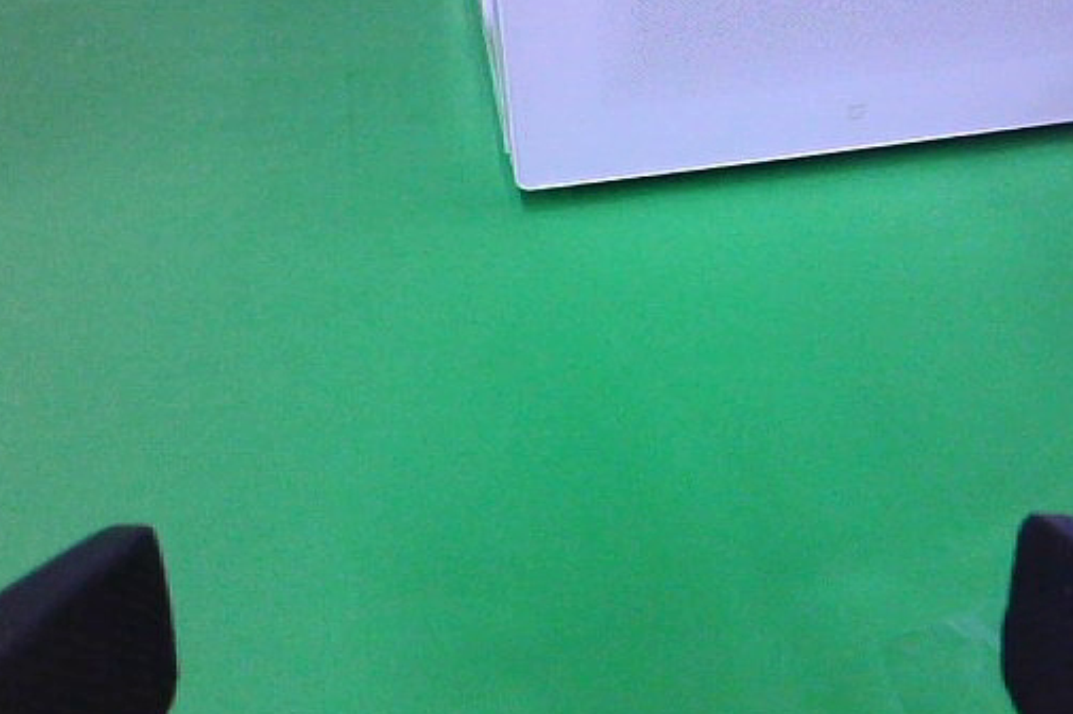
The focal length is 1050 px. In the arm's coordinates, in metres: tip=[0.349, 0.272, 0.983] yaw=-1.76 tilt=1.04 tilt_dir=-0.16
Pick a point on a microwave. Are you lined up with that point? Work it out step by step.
Microwave: pixel (693, 13)
Where the gripper would land if lowered vertically: below the picture
Error right in the picture ≈ 0.041 m
Error up in the picture ≈ 0.355 m
Picture right, in the arm's axes = (cos(yaw), sin(yaw)) = (cos(-1.76), sin(-1.76)) = (-0.188, -0.982)
Picture up, in the arm's axes = (-sin(yaw), cos(yaw)) = (0.982, -0.188)
Move = error right * picture right + error up * picture up = 0.041 * (-0.188, -0.982) + 0.355 * (0.982, -0.188) = (0.341, -0.107) m
Target = tip + move = (0.349, 0.272) + (0.341, -0.107) = (0.690, 0.165) m
Distance to move = sqrt(0.341^2 + (-0.107)^2) = 0.357 m
Lined up (within 0.02 m)? 0.357 >= 0.02, so no
